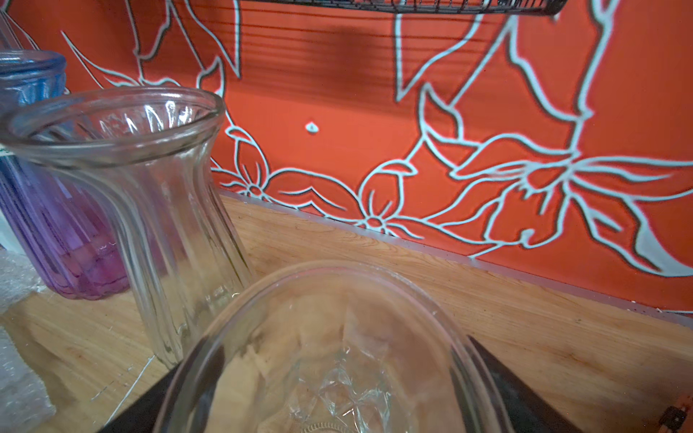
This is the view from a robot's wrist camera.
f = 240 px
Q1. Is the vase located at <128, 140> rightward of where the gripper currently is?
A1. nope

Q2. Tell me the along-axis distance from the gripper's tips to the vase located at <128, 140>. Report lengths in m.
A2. 0.049

